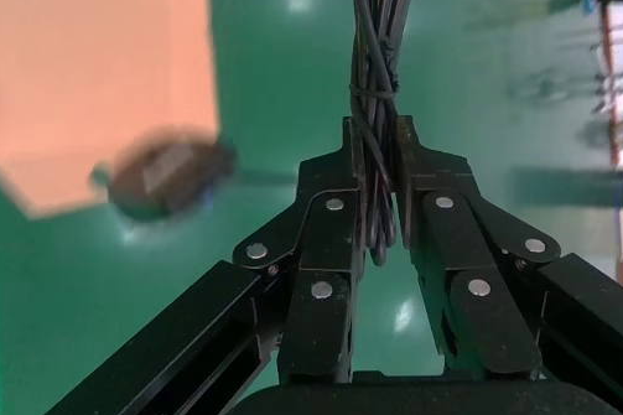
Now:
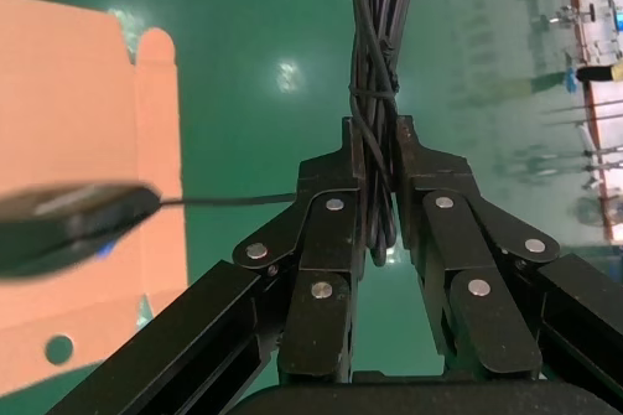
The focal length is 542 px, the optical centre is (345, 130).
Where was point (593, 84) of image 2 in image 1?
[610, 6]
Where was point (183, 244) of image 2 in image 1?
[212, 99]
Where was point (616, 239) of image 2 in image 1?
[621, 163]
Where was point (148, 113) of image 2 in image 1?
out of view
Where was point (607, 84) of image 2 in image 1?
out of view
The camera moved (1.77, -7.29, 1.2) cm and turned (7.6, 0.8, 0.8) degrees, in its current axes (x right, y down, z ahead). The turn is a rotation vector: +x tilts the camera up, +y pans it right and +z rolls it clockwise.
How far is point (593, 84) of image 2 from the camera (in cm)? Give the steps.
Match in image 1: (610, 6)
Lens distortion: small
With the camera's turn undone = (610, 6) rotated by (-7.6, -0.8, -0.8) degrees = (594, 77)
Disparity in y = 77 − 84 = -7 px, too small to triangulate
Depth ≈ 565.0 cm
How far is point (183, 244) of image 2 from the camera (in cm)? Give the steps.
Match in image 1: (212, 99)
Lens distortion: small
With the camera's turn undone = (212, 99) rotated by (-7.6, -0.8, -0.8) degrees = (204, 173)
Disparity in y = 173 − 244 = -71 px
Pixels from centre = 173 − 130 = 43 px
Depth = (focal length × move down − pixels from centre × move ahead) / disparity = (542 × (-7.29) − 43 × 1.2) / (-71) = (-3951.18 − 51.6) / (-71) = -4002.78 / (-71) = 56.4 cm
